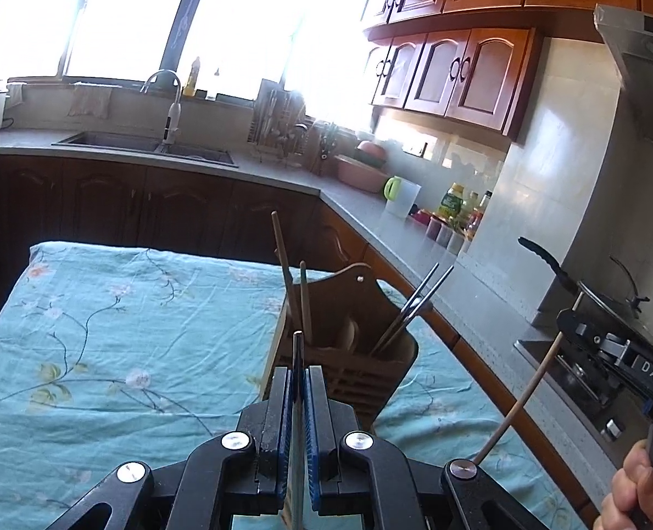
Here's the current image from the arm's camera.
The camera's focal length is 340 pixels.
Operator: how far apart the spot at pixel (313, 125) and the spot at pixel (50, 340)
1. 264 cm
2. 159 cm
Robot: 2
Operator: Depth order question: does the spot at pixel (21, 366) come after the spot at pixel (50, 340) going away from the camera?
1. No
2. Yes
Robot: 1
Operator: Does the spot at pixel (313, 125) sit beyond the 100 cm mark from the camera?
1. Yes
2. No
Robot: 1
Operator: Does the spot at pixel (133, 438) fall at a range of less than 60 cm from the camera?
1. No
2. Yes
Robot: 2
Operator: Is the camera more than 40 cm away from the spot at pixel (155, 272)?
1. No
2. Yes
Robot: 2
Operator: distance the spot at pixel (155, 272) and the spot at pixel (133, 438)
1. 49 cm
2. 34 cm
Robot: 2
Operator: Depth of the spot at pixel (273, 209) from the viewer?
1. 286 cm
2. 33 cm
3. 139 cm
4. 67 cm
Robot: 3
